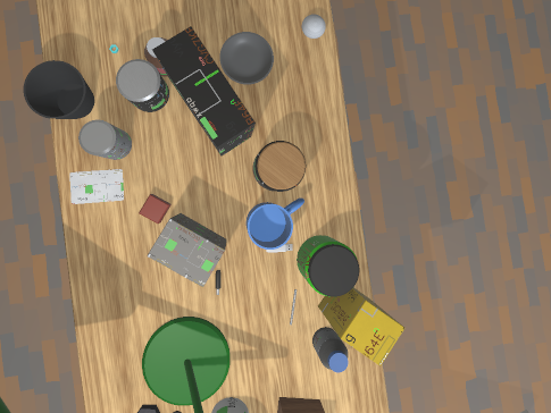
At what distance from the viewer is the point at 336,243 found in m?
0.84

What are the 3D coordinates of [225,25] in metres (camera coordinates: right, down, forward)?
(-0.089, -0.324, 0.933)

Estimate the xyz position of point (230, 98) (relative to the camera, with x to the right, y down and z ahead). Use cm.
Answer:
(-6.2, -15.0, 72.8)

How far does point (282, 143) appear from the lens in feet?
2.71

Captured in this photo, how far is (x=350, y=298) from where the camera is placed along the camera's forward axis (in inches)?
32.48

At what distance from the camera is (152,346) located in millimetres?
927

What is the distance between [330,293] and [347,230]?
0.563ft

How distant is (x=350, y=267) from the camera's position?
0.82 meters

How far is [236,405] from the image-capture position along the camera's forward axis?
92.2 cm

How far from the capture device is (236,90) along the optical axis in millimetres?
939

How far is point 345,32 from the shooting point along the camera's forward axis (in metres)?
1.76

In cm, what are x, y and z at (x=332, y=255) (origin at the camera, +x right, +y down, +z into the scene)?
(8.8, 7.5, 82.2)

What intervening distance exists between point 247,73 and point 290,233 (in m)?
0.30

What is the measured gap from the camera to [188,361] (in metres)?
0.92
